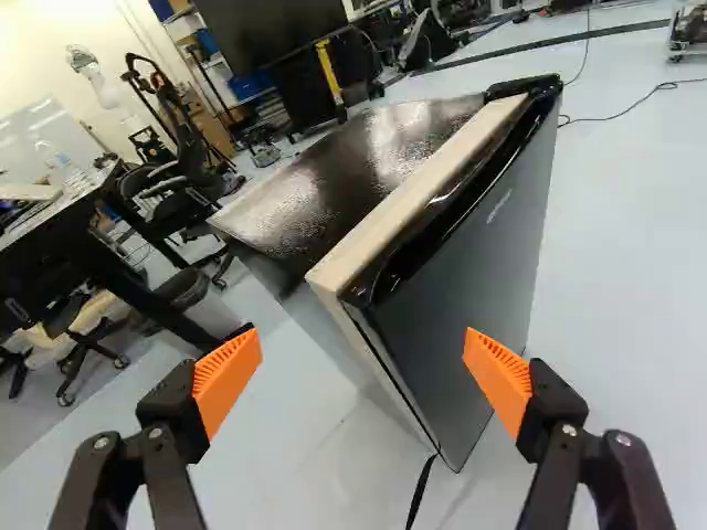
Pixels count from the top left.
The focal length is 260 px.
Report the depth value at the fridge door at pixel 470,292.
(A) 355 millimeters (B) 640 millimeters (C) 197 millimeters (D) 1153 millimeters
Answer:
(A)
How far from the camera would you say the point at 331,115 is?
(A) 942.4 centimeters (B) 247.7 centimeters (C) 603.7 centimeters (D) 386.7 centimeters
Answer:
(D)
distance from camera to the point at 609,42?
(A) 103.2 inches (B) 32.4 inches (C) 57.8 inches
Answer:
(A)
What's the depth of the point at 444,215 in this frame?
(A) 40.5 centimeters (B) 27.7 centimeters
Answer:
(B)
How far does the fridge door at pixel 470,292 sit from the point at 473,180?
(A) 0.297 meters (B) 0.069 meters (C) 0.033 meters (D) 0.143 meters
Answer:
(D)
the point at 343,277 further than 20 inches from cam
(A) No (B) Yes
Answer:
(A)
